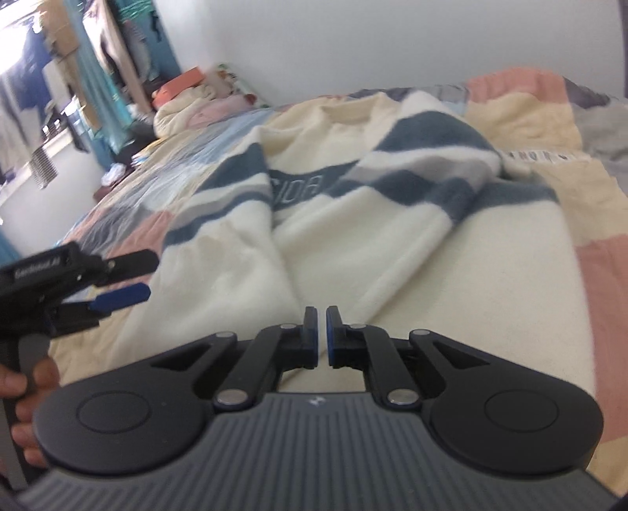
i need the depth for point 333,221
Approx. 26.2 centimetres.
How far away from the viewer does point 105,57 sit?
Approx. 113.3 centimetres.
How far does point 453,41 lie from the point of view of this shot?
Approx. 108.9 centimetres.
which one closer to camera, the large cream fleece garment at 337,252 or point 309,8?
The large cream fleece garment at 337,252.
From the camera, how far is point 469,132?
Approx. 28.7 centimetres.
Which is further into the scene, point 229,168 or point 301,119?
Point 301,119.
